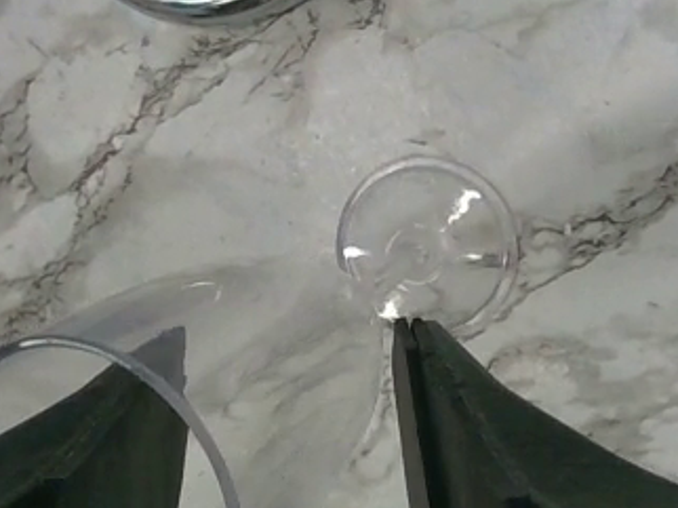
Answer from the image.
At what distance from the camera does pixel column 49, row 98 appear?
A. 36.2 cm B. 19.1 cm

A

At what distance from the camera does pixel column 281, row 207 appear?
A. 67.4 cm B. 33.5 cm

B

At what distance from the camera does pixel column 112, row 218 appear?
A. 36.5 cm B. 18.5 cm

A

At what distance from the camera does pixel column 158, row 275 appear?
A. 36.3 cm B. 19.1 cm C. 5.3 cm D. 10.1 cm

A

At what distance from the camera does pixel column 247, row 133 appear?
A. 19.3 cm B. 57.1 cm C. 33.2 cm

C

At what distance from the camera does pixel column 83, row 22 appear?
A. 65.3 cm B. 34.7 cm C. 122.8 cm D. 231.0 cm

B

